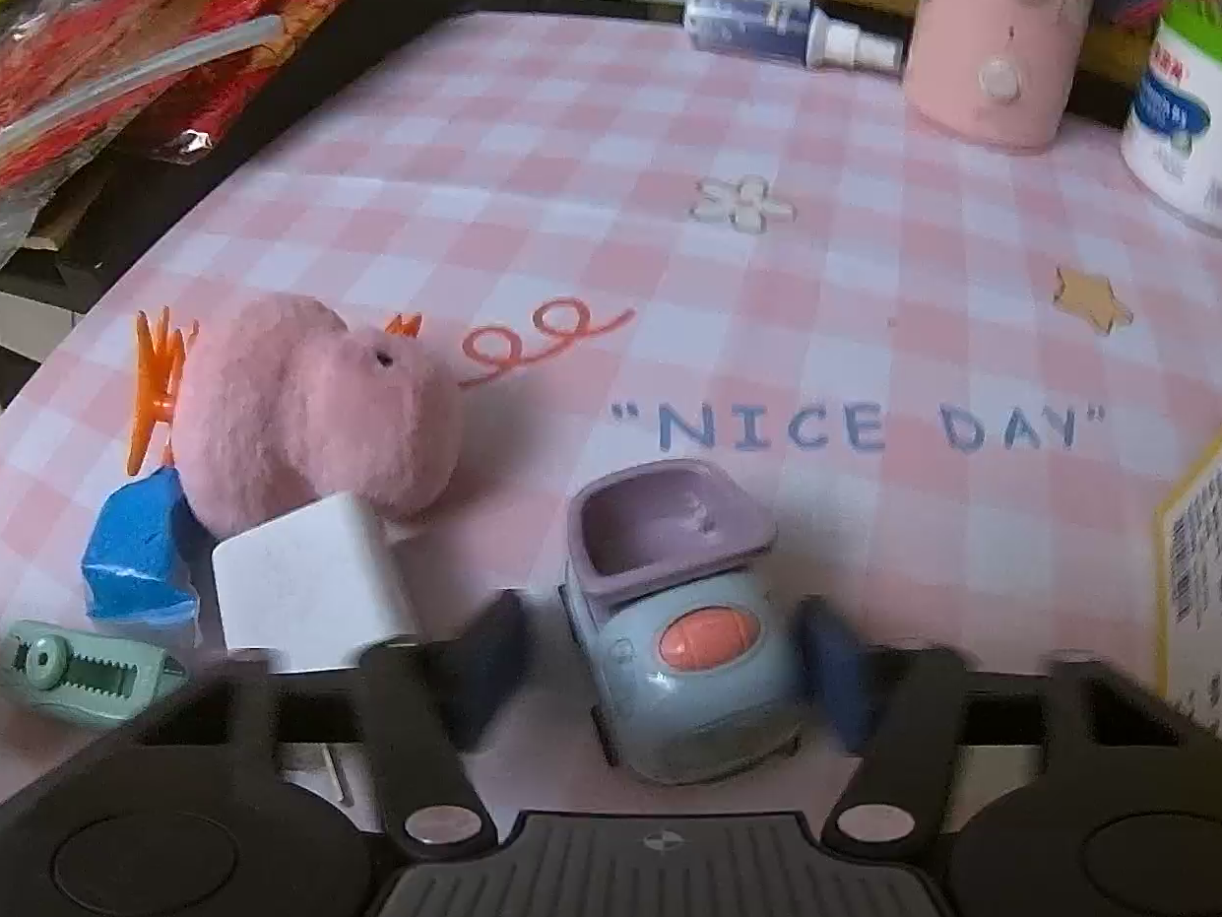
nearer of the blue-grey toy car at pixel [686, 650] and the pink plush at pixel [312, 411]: blue-grey toy car
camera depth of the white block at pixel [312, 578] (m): 0.14
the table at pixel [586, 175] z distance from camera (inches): 11
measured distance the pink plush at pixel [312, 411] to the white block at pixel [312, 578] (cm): 4
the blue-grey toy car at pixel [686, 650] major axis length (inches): 2
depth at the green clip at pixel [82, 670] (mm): 135
